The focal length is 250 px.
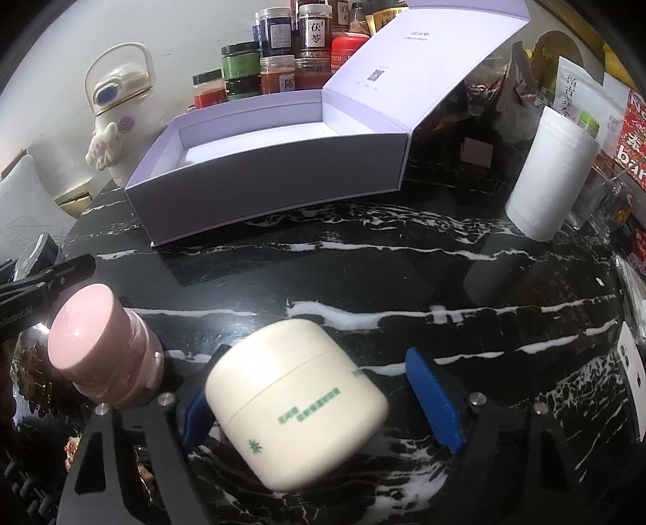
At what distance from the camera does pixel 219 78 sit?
32.7 cm

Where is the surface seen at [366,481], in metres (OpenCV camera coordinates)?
(0.021, 0.091, 0.083)

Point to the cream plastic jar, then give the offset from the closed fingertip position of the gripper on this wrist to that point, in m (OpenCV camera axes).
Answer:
(296, 400), offset (-0.007, -0.004, -0.069)

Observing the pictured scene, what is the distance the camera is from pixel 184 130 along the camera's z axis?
0.271 metres

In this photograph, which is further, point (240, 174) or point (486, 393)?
point (240, 174)

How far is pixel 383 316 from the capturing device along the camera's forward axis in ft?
0.446

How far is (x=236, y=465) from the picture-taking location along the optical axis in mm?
87

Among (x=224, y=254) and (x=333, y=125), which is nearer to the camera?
(x=224, y=254)

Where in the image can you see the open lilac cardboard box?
[262, 161]

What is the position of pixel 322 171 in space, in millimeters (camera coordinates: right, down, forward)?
(2, -81, 174)

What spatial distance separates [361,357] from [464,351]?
61mm

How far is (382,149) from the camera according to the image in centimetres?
17.2

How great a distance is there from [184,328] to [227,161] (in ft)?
0.361

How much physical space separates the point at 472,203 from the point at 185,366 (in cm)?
27.6

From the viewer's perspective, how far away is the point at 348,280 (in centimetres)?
15.1

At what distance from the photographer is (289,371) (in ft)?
0.217

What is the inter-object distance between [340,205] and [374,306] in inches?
3.78

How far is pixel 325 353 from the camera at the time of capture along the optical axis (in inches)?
2.94
